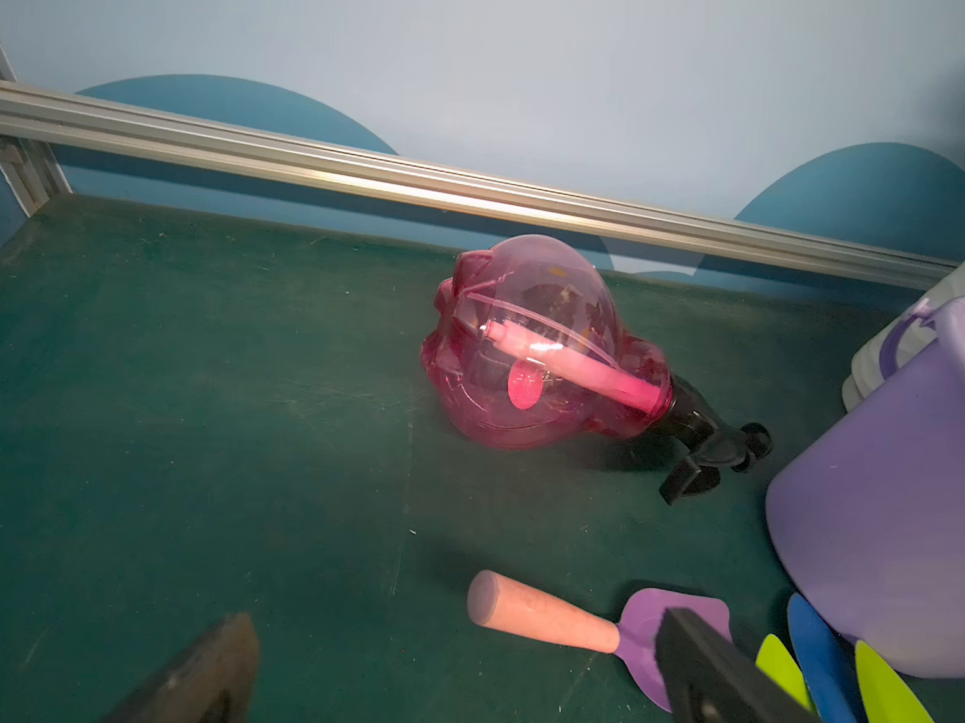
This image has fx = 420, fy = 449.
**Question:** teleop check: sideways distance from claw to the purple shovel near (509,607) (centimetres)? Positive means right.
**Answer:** +2.5

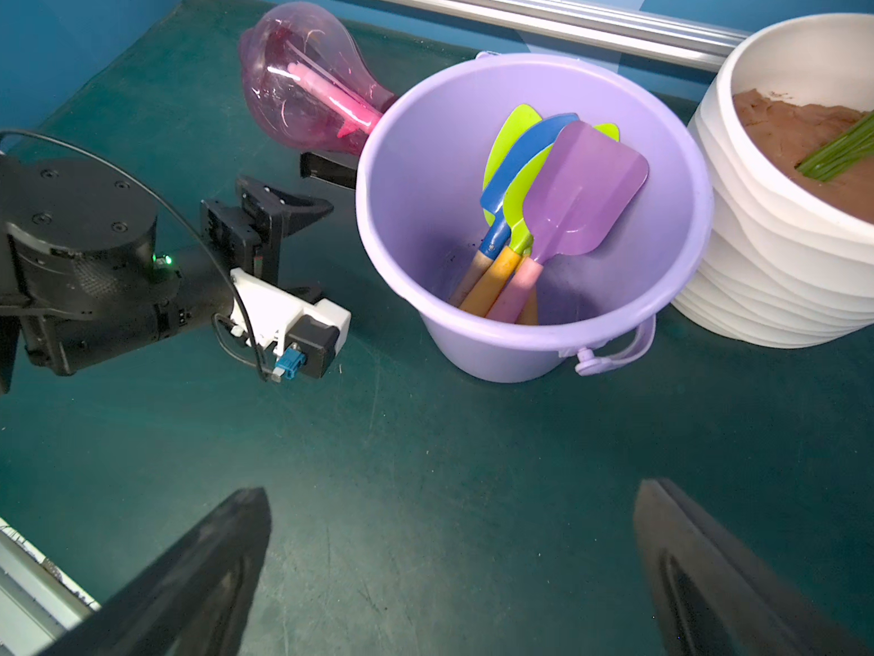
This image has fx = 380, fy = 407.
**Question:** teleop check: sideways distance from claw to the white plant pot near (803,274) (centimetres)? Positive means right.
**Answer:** +23.9

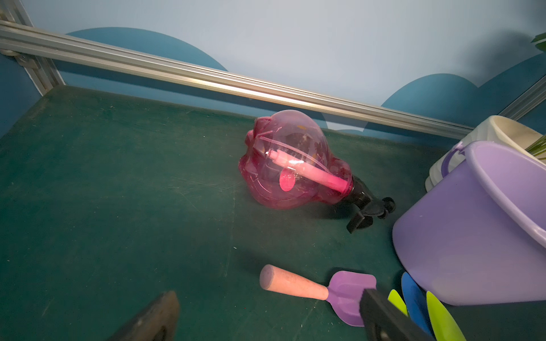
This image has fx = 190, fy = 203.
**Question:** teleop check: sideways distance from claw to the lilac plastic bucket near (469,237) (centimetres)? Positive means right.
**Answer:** +24.6

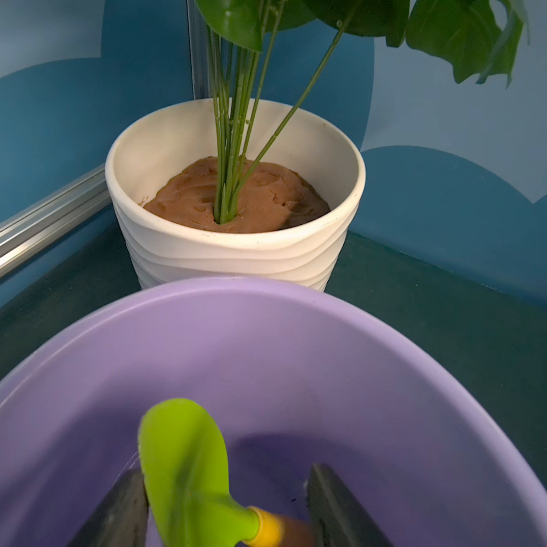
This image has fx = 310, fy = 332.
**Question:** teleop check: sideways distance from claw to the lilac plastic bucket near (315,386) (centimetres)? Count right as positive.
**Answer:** +4.9

